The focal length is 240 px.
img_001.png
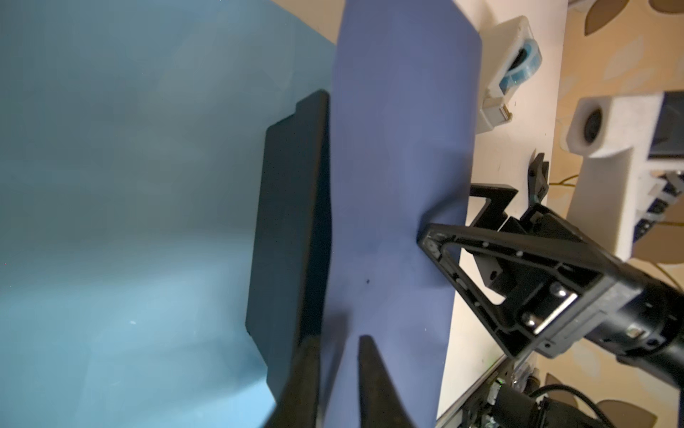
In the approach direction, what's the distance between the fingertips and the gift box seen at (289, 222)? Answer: 4.6 cm
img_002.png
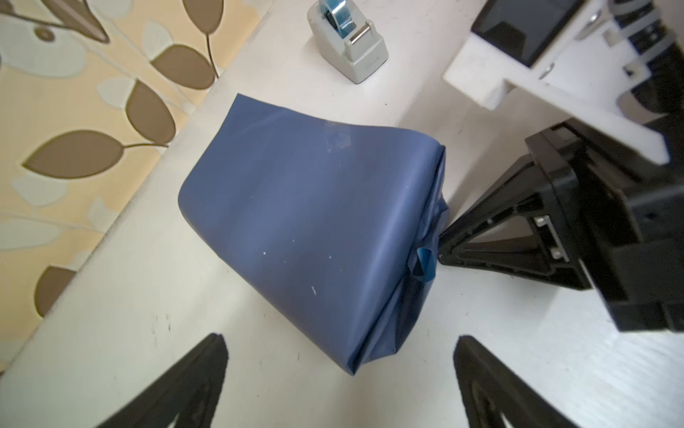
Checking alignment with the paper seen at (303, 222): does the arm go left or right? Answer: left
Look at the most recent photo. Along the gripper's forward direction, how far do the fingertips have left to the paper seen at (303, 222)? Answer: 8.6 cm
